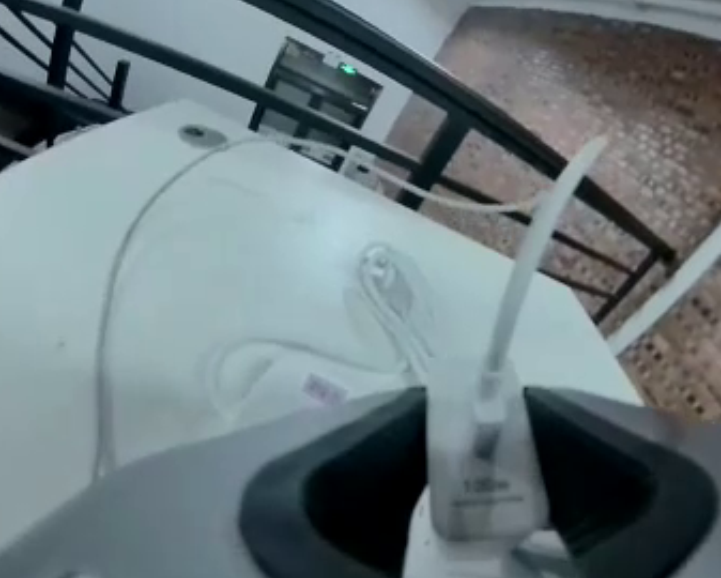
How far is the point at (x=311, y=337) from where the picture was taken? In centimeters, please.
In camera coordinates, the point at (x=311, y=337) has a depth of 26.4 cm.
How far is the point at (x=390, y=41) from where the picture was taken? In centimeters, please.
In camera coordinates, the point at (x=390, y=41) has a depth of 54.5 cm.
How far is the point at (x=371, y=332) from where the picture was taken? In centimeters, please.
In camera coordinates, the point at (x=371, y=332) has a depth of 29.2 cm.
